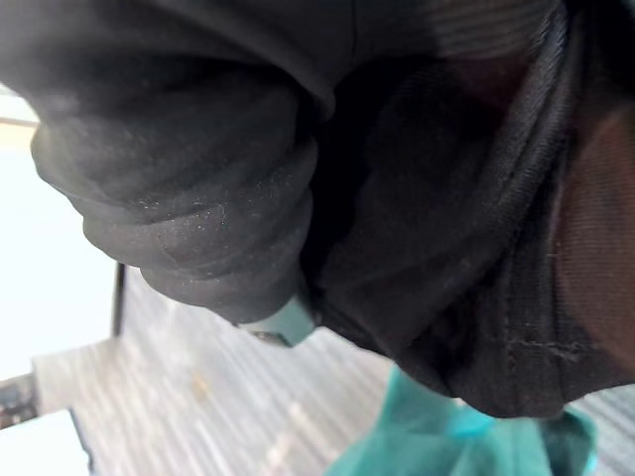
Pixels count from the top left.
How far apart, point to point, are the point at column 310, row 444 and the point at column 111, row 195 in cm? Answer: That's roughly 111.6 centimeters.
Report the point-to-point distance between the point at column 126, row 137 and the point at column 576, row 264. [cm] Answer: approx 8.6 centimeters
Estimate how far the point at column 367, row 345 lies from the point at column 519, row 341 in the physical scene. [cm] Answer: My estimate is 4.8 centimeters.
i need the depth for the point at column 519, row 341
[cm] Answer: Its depth is about 7.0 centimeters.
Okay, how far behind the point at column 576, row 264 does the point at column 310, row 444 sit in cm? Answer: My estimate is 90.5 centimeters.
